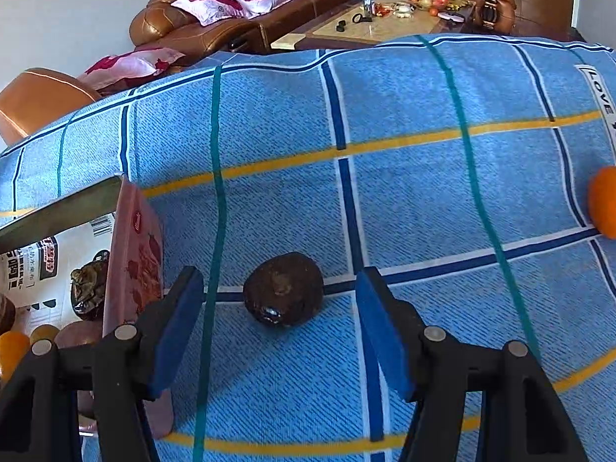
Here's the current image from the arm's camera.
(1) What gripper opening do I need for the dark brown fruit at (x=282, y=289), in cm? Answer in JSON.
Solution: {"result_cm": 3.7}
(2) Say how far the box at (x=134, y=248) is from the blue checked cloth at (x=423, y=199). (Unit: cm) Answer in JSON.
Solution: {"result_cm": 16.3}
